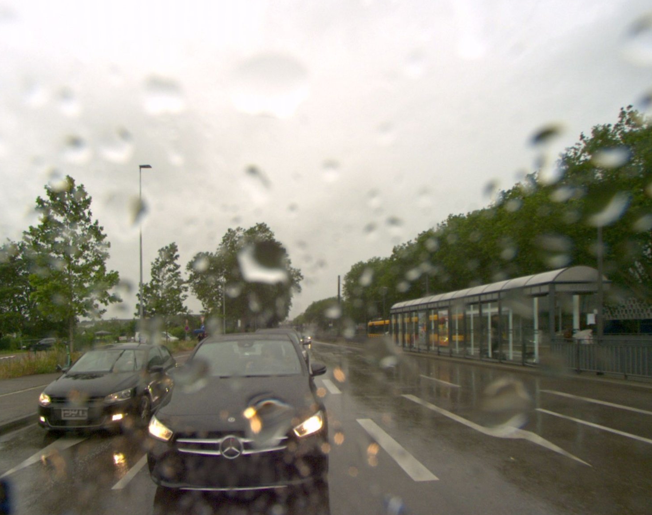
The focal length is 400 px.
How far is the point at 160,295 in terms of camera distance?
1196 inches

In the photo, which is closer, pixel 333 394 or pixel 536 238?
pixel 333 394

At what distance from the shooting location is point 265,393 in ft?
13.8

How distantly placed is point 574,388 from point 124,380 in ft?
34.9

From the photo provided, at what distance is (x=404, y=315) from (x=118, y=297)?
17001 mm

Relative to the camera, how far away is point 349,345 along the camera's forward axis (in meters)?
39.8

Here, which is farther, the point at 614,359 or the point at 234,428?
the point at 614,359

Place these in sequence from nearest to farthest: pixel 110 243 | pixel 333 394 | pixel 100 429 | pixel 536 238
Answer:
pixel 100 429
pixel 333 394
pixel 110 243
pixel 536 238

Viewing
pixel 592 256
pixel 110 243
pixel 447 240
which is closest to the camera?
pixel 110 243

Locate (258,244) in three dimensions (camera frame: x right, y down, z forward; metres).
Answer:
(-10.40, -1.74, 60.53)

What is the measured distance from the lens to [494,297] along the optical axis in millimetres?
16147

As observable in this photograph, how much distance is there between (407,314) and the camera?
85.0ft

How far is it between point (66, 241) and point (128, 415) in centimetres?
1439

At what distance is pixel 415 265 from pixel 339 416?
6115 centimetres

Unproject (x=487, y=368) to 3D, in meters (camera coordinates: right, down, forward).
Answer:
(5.70, 4.06, 14.93)

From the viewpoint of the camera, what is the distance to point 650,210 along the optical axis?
1425 inches

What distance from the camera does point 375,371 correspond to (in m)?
15.0

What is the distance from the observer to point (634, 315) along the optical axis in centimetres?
7081

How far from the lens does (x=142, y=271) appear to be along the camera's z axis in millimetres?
24470

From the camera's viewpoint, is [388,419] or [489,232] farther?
[489,232]

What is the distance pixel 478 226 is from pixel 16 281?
201ft

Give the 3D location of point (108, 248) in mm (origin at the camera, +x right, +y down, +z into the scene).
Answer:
(-10485, -496, 18590)

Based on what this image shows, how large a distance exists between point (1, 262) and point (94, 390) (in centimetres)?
6020
